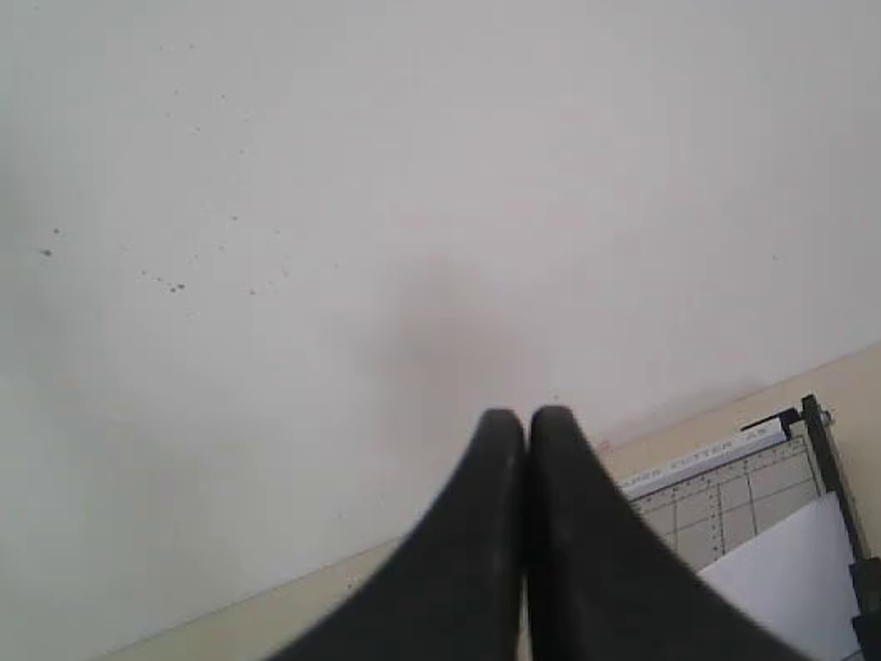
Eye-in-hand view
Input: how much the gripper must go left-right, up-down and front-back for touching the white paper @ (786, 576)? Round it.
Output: The fingertips need to go 5 in to the right, 9 in down and 9 in forward.
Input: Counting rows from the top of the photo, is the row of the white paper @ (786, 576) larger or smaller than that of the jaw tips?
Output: The row number is larger for the white paper @ (786, 576).
